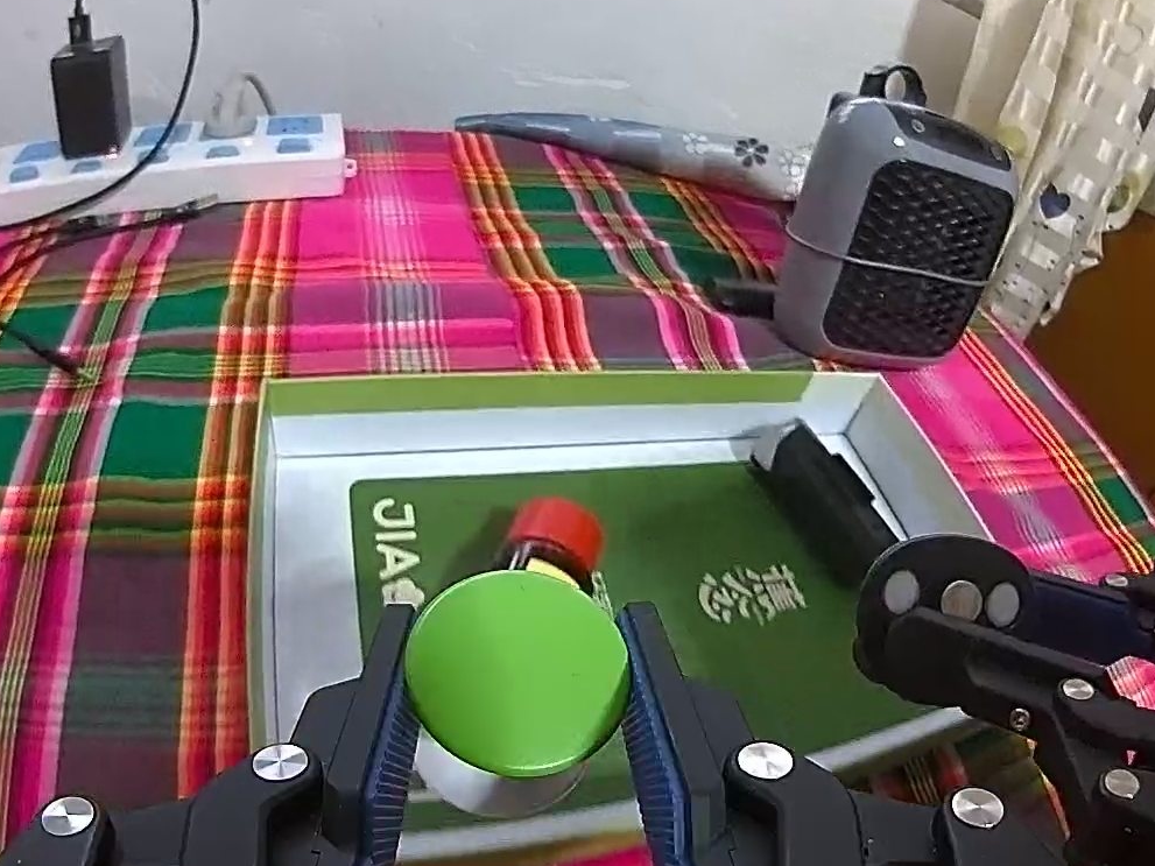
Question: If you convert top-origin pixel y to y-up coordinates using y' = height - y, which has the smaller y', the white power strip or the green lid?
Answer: the green lid

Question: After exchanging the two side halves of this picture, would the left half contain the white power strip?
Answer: no

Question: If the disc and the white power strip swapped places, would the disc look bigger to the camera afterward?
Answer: no

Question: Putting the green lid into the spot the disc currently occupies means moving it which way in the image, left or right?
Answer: right

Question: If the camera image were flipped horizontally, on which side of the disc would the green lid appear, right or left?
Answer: right

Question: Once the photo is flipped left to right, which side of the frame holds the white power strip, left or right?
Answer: right

